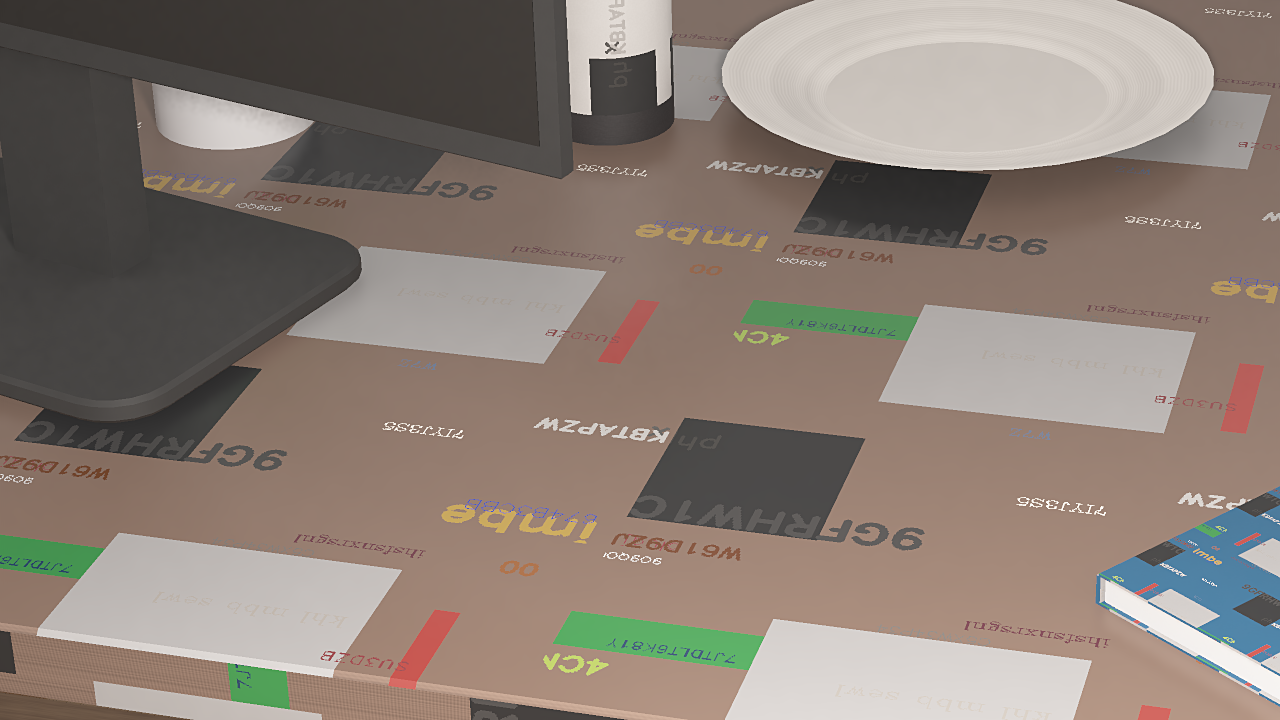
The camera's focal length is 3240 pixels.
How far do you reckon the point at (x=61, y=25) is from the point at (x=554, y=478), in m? Around 0.28m.
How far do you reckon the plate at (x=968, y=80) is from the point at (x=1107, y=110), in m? Around 0.07m.
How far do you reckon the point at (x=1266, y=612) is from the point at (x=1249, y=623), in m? Around 0.01m.
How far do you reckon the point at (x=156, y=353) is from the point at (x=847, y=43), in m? Around 0.43m.
